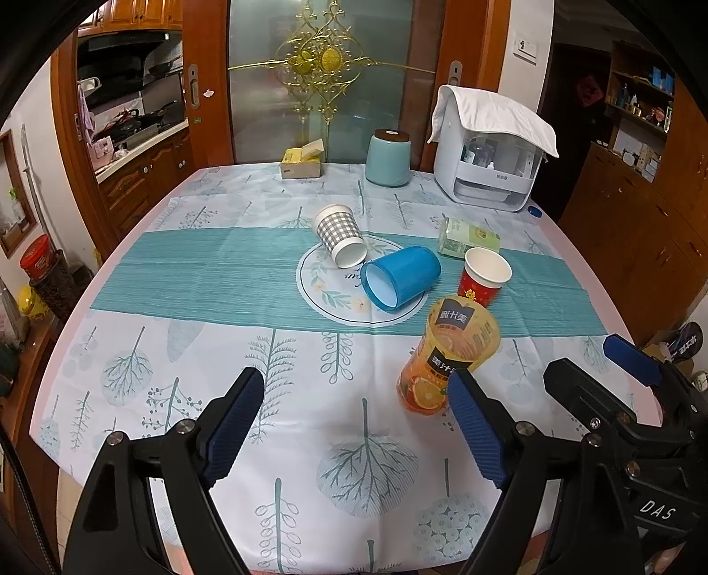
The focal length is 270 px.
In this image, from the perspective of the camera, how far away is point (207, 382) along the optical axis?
0.892 feet

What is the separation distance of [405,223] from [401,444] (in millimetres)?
415

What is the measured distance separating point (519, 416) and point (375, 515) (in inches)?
8.02

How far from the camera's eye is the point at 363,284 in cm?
38.0

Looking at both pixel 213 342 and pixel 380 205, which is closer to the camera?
pixel 213 342

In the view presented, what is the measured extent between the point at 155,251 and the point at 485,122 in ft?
2.353

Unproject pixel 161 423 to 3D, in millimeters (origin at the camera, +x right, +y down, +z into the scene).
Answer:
(-213, 139, 227)

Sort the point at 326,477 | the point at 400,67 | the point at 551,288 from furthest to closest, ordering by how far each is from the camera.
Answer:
1. the point at 400,67
2. the point at 551,288
3. the point at 326,477

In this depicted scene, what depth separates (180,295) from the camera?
355 mm

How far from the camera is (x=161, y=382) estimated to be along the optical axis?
0.855 feet

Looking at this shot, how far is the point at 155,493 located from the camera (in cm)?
17.1

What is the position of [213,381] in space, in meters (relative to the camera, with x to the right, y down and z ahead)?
(-0.159, 0.093, 0.275)

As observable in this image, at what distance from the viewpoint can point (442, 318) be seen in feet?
0.757

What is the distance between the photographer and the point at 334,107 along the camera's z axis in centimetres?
63.9

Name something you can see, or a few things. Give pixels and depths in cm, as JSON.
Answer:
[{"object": "checked paper cup", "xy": [339, 235], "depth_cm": 38.6}, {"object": "table", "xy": [132, 309], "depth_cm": 32.7}, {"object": "green box", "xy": [471, 235], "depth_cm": 41.5}, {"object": "yellow tissue box", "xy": [303, 162], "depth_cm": 61.2}, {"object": "teal canister", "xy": [388, 155], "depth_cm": 57.7}, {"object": "orange plastic cup", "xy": [447, 355], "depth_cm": 18.7}]

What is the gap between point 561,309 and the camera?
394mm

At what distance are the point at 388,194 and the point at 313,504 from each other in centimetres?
61.2

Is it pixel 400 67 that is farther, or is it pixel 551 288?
pixel 400 67
